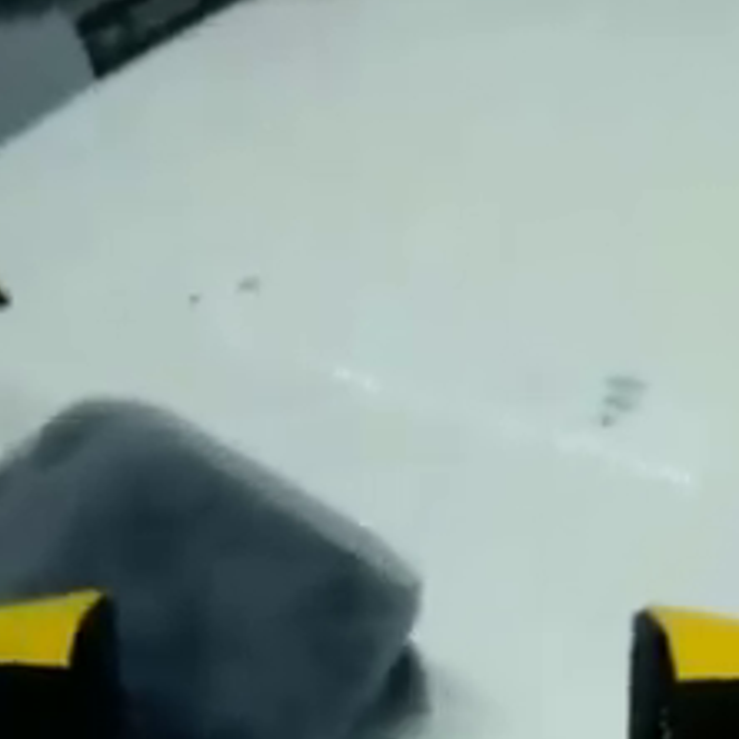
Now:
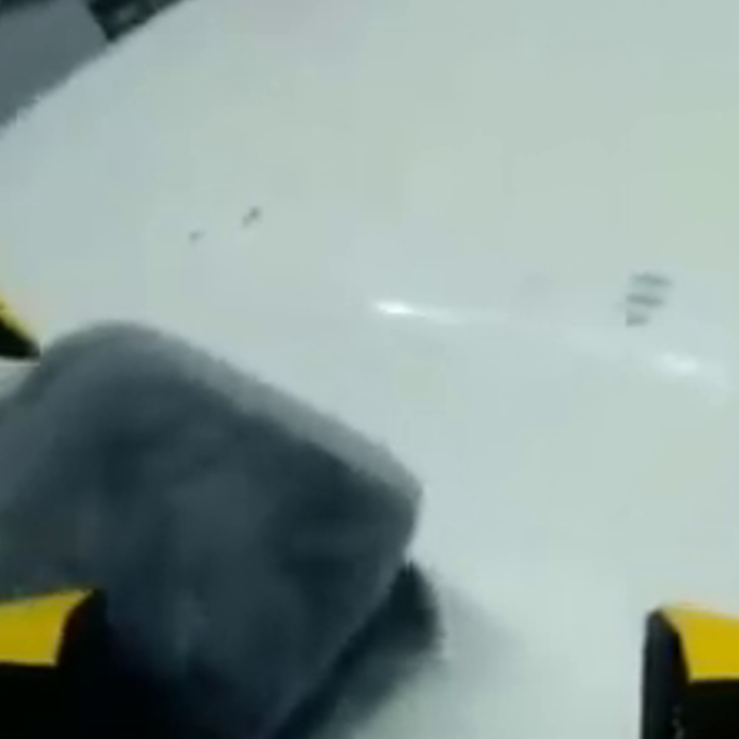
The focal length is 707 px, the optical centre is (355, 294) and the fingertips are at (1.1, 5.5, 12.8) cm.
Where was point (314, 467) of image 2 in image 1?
[326, 559]
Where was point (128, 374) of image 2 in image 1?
[132, 449]
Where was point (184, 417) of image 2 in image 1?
[192, 495]
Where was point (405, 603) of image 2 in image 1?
[401, 682]
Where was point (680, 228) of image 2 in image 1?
[663, 319]
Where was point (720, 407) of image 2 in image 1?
[699, 505]
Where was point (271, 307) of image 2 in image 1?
[268, 378]
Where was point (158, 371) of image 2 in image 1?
[163, 449]
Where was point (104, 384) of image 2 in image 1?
[108, 455]
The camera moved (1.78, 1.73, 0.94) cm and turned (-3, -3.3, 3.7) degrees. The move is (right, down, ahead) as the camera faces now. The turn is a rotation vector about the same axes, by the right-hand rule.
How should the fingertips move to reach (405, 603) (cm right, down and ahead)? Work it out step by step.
Match in image 1: (401, 682)
Lens distortion: too large to triangulate
Depth by eye ≈ 18.2 cm
Right of the camera ≈ 1.4 cm
Down from the camera ≈ 8.6 cm
Offset = (right, down, depth) − fingertips = (1.4, 8.6, 18.2) − (1.1, 5.5, 12.8) = (0.3, 3.1, 5.4) cm
Between the fingers? no
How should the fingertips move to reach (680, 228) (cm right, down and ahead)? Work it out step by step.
Match in image 1: (663, 319)
Lens distortion: too large to triangulate
Depth by eye ≈ 25.5 cm
Right of the camera ≈ 12.7 cm
Down from the camera ≈ -2.6 cm
Offset = (right, down, depth) − fingertips = (12.7, -2.6, 25.5) − (1.1, 5.5, 12.8) = (11.6, -8.1, 12.7) cm
Between the fingers? no
